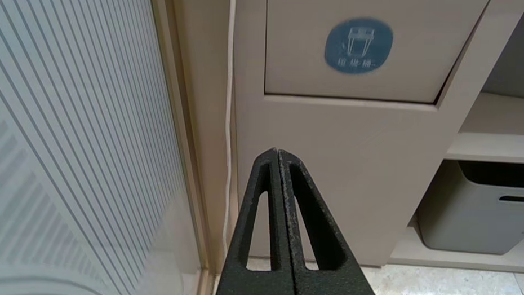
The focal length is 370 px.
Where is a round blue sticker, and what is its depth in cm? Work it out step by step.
Location: (359, 42)
Opposite edges: (325, 45), (391, 45)
Span in pixels = 391 - 325 = 66 px
Actual span ≈ 10.1 cm
Distance from the camera = focal length × actual span / span in pixels = 370 × 10.1 / 66 = 56.6 cm
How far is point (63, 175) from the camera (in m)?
0.28
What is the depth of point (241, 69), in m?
0.61
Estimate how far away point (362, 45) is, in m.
0.57
